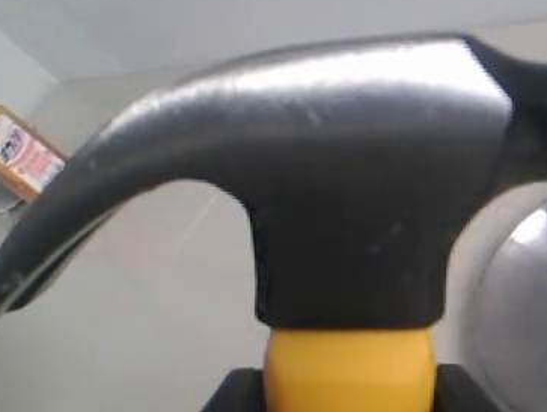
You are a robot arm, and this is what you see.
[request] What's the camera depth reading for point (152, 240) (cm)? Leave out the unit.
[reply] 97.4
[request] What's the camera depth reading for point (29, 340) (cm)? Leave out the unit.
[reply] 103.3
[request] What's the camera depth reading for point (58, 41) (cm)? Leave out the unit.
[reply] 174.8
[request] What's the camera depth reading for point (363, 85) (cm)? Leave out the unit.
[reply] 9.0
[request] What's the camera depth reading for point (82, 88) (cm)? Leave out the unit.
[reply] 182.5
